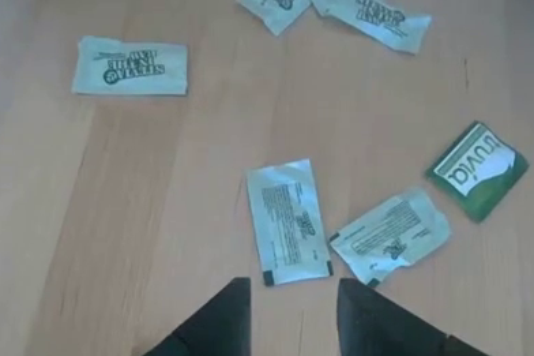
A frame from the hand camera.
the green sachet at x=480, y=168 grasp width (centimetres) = 3.9
